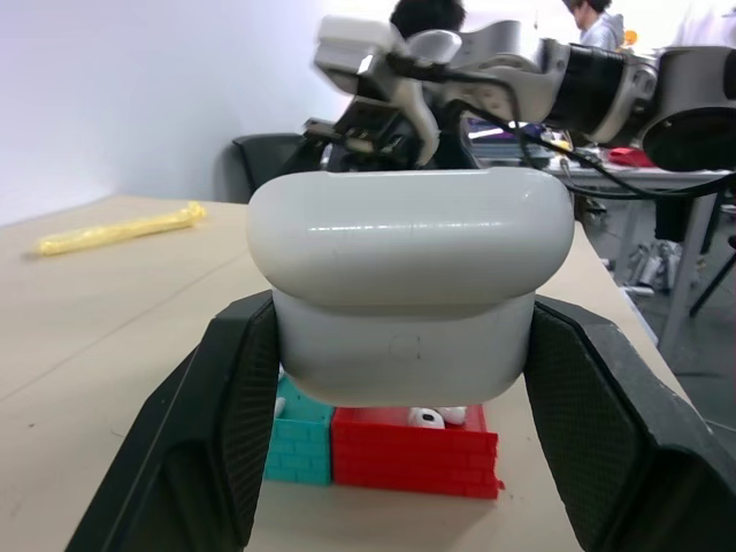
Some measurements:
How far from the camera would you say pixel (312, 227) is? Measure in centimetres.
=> It's 7.5 centimetres away.
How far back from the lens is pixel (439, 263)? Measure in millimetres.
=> It's about 74 millimetres away.
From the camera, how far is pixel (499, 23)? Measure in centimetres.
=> 29.8 centimetres or so.
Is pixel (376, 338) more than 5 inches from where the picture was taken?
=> no
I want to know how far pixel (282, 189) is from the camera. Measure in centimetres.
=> It's roughly 8.1 centimetres from the lens.
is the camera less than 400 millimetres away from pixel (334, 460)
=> yes
